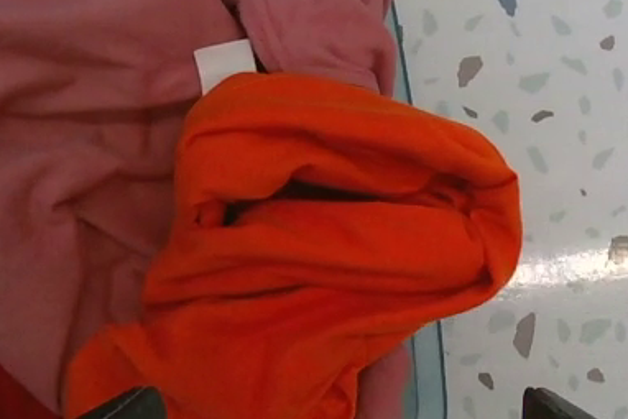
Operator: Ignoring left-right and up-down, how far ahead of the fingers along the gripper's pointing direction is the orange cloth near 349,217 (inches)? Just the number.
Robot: 3.9
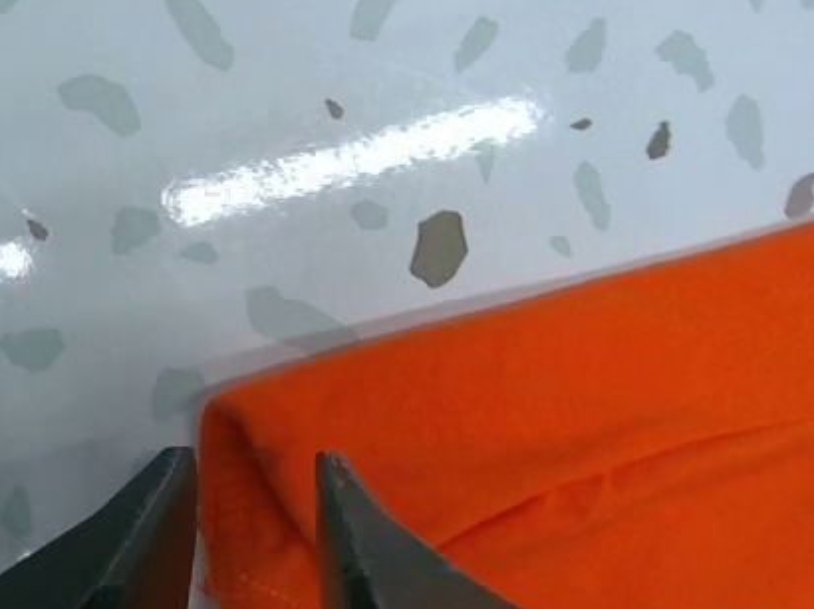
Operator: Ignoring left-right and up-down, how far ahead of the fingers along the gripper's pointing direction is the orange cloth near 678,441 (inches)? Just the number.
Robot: 1.2
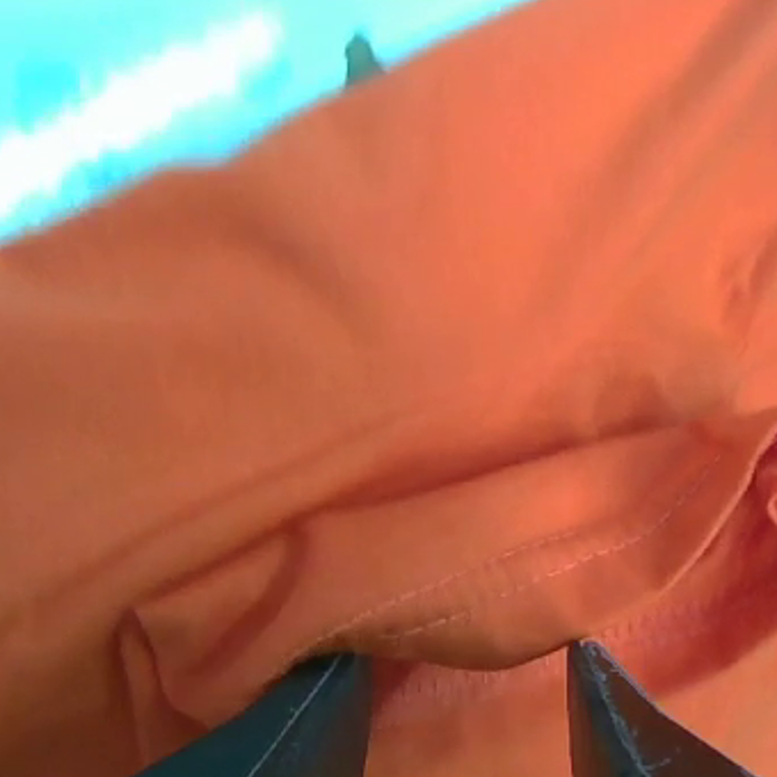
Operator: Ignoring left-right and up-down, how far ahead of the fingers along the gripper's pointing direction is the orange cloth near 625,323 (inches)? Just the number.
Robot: 3.1
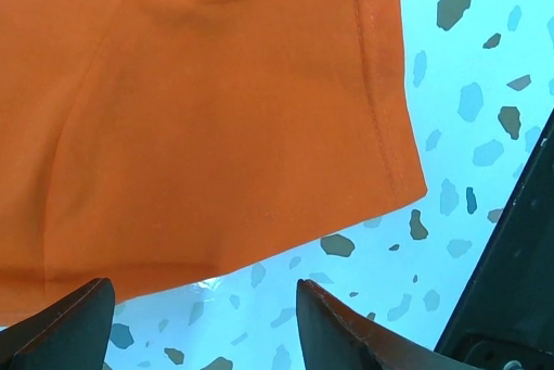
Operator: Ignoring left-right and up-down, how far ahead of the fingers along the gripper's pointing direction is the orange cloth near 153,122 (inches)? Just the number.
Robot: 3.3
